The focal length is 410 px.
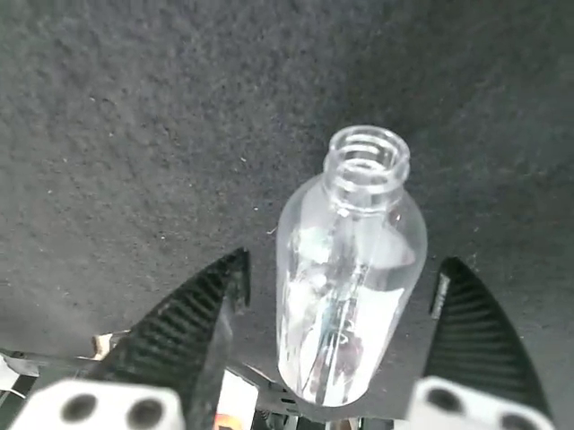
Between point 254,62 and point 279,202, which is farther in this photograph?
point 279,202

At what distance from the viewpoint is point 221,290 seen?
0.11m

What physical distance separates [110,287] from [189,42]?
147 mm

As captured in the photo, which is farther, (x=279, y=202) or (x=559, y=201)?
(x=279, y=202)

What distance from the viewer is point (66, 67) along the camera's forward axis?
0.390 ft

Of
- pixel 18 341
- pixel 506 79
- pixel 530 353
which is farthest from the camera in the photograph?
pixel 18 341

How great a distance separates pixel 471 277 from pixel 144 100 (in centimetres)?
10.5

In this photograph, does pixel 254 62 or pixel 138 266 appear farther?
pixel 138 266

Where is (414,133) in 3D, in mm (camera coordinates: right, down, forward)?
(35, -21, 108)

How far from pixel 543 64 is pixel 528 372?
6.5 cm

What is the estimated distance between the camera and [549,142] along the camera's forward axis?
10.2 centimetres

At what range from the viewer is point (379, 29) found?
9.2 centimetres

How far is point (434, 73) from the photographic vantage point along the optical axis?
9.6 centimetres

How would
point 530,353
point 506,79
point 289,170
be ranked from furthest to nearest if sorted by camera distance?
point 530,353, point 289,170, point 506,79

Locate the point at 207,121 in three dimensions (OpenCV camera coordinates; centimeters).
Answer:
(-2.2, -2.7, 12.1)

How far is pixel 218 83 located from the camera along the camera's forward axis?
4.38 inches

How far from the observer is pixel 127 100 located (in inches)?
4.82

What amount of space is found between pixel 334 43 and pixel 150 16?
47 mm

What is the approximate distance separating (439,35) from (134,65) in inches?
3.13

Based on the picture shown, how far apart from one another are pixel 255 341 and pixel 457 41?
173 millimetres

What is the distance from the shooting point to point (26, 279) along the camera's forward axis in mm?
222

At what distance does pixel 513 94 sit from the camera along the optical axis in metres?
0.10

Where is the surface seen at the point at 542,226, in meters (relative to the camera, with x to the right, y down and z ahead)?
(0.077, 0.004, 0.121)
